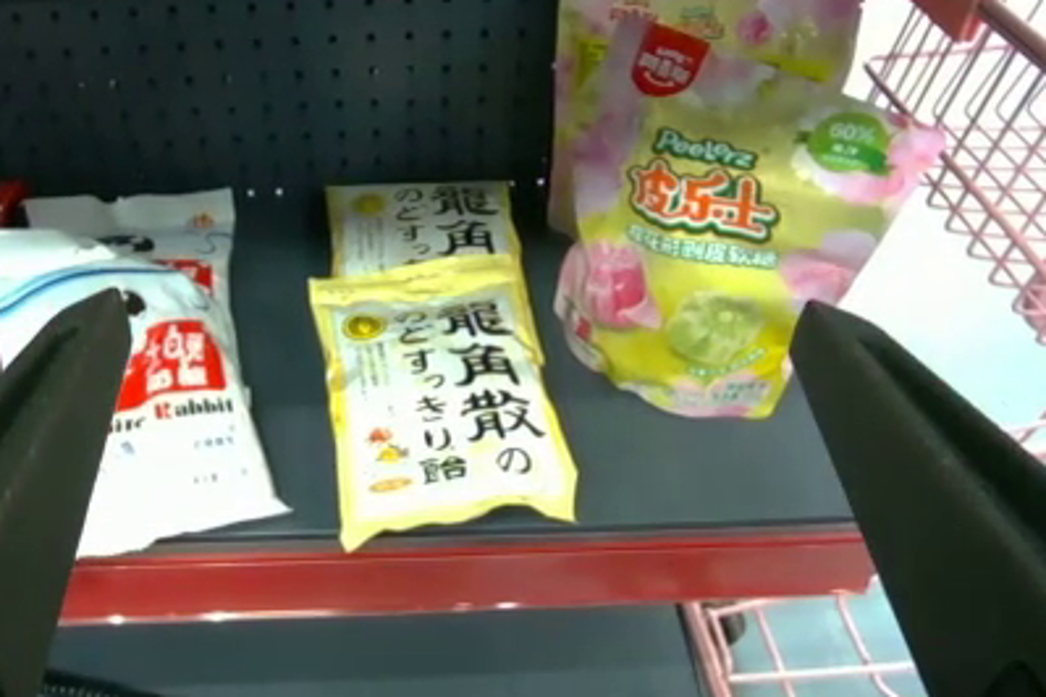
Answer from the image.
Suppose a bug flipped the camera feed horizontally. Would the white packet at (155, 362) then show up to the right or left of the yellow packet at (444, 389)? Right
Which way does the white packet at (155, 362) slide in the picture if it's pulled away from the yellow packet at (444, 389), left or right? Left
